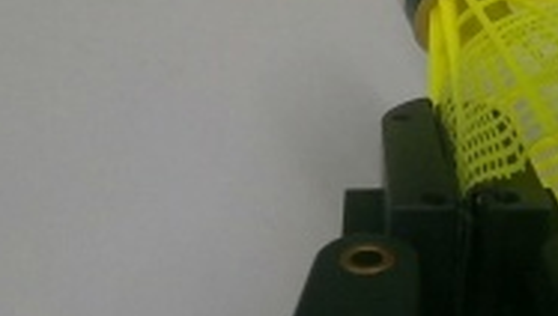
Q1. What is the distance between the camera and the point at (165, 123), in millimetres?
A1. 181mm.

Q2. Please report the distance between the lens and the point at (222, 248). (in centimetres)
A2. 15.9cm.

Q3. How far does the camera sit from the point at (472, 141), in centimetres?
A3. The depth is 8.8cm.

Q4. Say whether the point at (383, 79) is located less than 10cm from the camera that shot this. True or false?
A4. false

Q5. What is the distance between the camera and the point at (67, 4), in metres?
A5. Depth: 0.211m.

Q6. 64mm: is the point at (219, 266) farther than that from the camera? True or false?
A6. true

